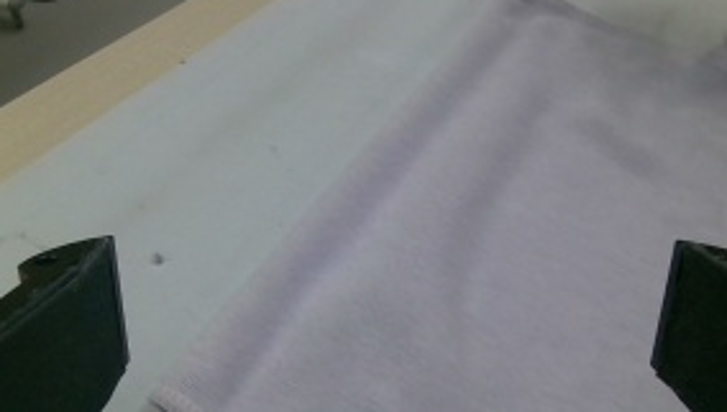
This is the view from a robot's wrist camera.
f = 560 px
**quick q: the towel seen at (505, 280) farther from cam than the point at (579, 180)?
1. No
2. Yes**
1

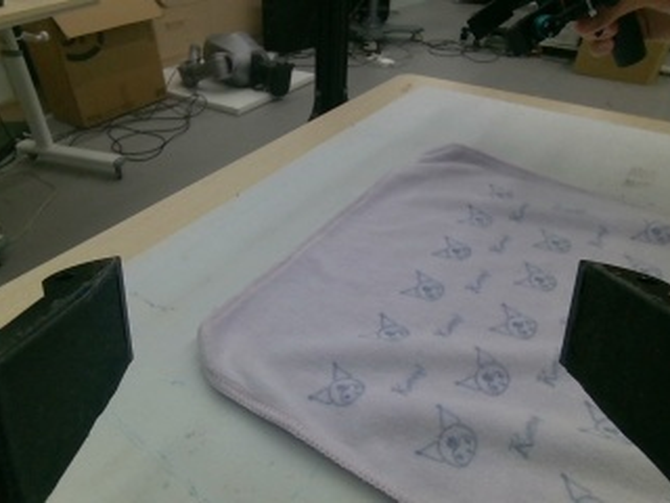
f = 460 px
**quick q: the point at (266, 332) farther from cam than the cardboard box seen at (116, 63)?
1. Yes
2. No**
2

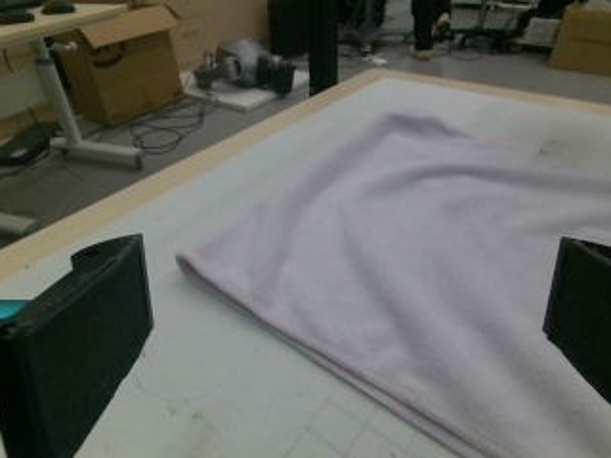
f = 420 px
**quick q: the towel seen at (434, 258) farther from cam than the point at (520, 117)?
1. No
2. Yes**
1

